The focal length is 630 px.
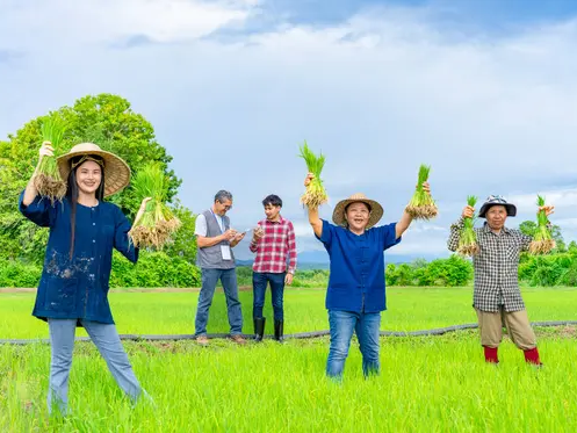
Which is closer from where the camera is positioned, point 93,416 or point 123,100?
point 93,416

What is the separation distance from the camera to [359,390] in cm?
485

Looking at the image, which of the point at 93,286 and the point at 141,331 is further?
the point at 141,331

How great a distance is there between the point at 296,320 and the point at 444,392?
7.11 metres

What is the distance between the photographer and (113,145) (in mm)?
31188

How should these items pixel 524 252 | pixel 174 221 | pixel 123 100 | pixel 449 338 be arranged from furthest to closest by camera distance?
pixel 123 100 → pixel 449 338 → pixel 524 252 → pixel 174 221

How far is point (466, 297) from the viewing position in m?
18.9

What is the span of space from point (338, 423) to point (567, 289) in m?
23.7

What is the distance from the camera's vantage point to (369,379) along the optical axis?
214 inches

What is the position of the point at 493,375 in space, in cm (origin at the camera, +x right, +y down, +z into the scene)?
(183, 142, 558)

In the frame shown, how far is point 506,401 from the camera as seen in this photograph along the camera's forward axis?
14.5 ft

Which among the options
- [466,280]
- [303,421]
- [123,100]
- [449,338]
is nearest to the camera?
[303,421]

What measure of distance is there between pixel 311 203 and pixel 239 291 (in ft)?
17.3

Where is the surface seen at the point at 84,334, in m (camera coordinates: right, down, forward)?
(-3.22, 1.87, 10.00)

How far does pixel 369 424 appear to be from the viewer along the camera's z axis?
391cm

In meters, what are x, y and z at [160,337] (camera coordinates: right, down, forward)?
(-1.84, 1.74, 9.11)

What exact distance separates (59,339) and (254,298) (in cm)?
463

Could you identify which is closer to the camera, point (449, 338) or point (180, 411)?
point (180, 411)

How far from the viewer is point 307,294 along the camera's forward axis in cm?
2132

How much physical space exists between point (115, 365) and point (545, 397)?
10.6 feet

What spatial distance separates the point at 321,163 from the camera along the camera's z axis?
18.6 feet

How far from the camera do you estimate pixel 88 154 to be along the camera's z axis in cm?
469

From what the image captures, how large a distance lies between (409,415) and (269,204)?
16.0 feet
